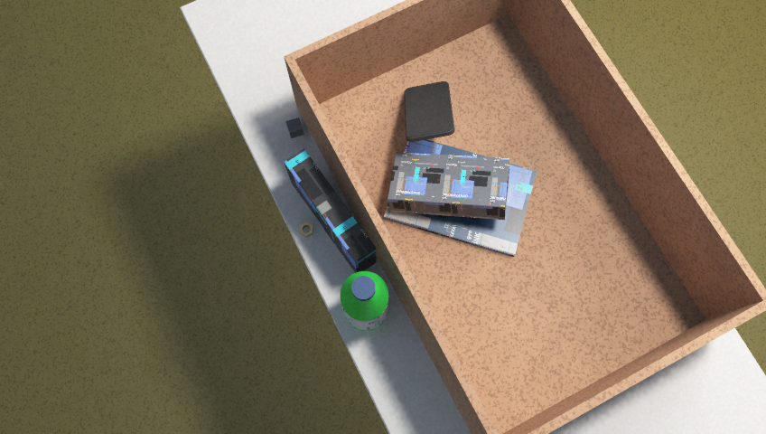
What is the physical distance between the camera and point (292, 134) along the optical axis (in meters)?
1.139

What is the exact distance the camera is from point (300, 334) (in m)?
1.955

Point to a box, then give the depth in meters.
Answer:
[449,185], 1.062 meters

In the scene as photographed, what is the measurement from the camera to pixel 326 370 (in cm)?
193.0

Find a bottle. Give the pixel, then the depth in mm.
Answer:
[365,300], 914 mm

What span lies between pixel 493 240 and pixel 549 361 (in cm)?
19.4

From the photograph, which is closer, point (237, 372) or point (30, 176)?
point (237, 372)

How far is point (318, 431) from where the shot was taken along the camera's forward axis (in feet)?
6.187

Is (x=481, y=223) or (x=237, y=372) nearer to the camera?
(x=481, y=223)

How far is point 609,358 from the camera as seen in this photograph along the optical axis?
3.467ft

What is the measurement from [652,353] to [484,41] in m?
0.557

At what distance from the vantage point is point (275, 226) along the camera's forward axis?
2.039 m

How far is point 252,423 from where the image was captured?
189.1 centimetres

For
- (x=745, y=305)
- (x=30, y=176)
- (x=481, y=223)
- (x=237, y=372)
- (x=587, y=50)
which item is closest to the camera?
(x=745, y=305)

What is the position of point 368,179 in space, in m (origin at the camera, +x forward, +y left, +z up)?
(1.132, 0.023, 0.059)

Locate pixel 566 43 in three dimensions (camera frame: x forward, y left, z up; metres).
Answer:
(1.076, -0.273, 0.257)

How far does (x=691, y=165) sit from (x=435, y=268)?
51.53 inches

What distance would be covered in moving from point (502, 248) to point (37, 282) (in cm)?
145.2

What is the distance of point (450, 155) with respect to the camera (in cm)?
108.9
